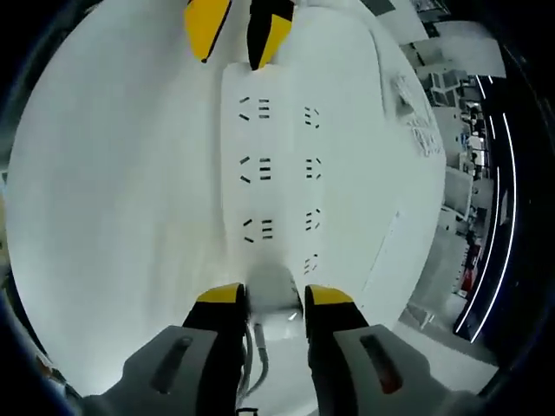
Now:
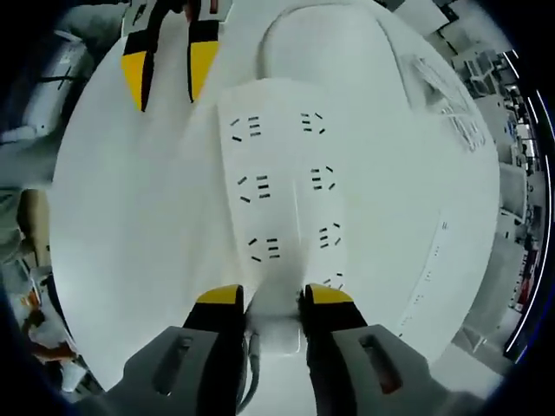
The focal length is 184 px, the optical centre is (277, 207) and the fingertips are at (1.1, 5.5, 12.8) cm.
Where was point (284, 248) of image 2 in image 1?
[276, 229]
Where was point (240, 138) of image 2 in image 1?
[248, 117]
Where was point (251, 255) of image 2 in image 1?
[244, 235]
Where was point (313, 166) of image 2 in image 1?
[308, 157]
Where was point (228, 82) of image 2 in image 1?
[233, 57]
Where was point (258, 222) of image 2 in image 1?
[256, 203]
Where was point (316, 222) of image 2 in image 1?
[304, 207]
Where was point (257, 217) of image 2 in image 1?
[255, 198]
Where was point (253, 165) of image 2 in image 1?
[258, 146]
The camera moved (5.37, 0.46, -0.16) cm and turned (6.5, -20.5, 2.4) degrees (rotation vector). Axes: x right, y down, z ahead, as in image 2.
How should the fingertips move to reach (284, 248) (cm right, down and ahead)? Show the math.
Match in image 1: (276, 229)
Lens distortion: small
Corrected for the turn = (276, 229) rotated by (-6.5, 20.5, -2.4) degrees = (347, 252)
Shift in x = 347 - 284 = 63 px
Pixels from centre = 347 - 277 = 70 px
Depth = (focal length * move right - pixels from centre * move ahead) / shift = (184 * 5.37 - 70 * (-0.16)) / 63 = (988.08 - (-11.2)) / 63 = 999.28 / 63 = 15.9 cm
Right of the camera = (x - centre x) * depth / focal length = (284 - 277) * 15.9 / 184 = 0.6 cm
Down from the camera = (y - centre y) * depth / focal length = (248 - 207) * 15.9 / 184 = 3.5 cm
Offset = (right, down, depth) - fingertips = (0.6, 3.5, 15.9) - (1.1, 5.5, 12.8) = (-0.5, -2.0, 3.1) cm
If I closed now, would that point be between the fingertips? no
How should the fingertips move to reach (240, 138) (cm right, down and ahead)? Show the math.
Match in image 1: (248, 117)
Lens distortion: small
Corrected for the turn = (248, 117) rotated by (-6.5, 20.5, -2.4) degrees = (311, 141)
Shift in x = 311 - 240 = 71 px
Pixels from centre = 311 - 277 = 34 px
Depth = (focal length * move right - pixels from centre * move ahead) / shift = (184 * 5.37 - 34 * (-0.16)) / 71 = (988.08 - (-5.44)) / 71 = 993.52 / 71 = 14.0 cm
Right of the camera: about -3.0 cm
Down from the camera: about -5.6 cm
Offset = (right, down, depth) - fingertips = (-3.0, -5.6, 14.0) - (1.1, 5.5, 12.8) = (-4.1, -11.1, 1.2) cm
If I closed now, would that point be between the fingertips? no
